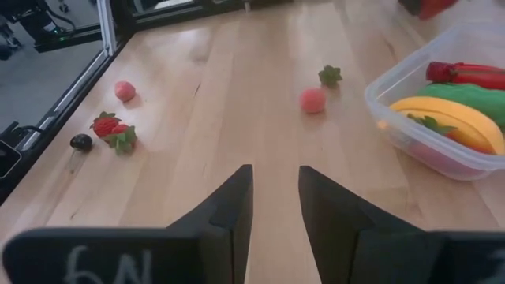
- After turning the printed photo 180 degrees, which side of the pink fruit at column 312, row 98 is the red pepper at column 460, row 73 on, right or left?
= left
- Which half of the photo would a careless crop have to discard to lose the banana, left or right?
= right
- Which way should the banana slide to reach the farther side edge of the photo, left or right?
= left
- To list the red pepper at column 460, row 73 after the pink fruit at column 312, row 98 when naming things across the image from one edge to the other, which edge, left or right, do you begin at?
= left
- In top-left-origin pixel coordinates, is the y of the banana minus the y of the red pepper at column 460, row 73 positive or negative?
= positive
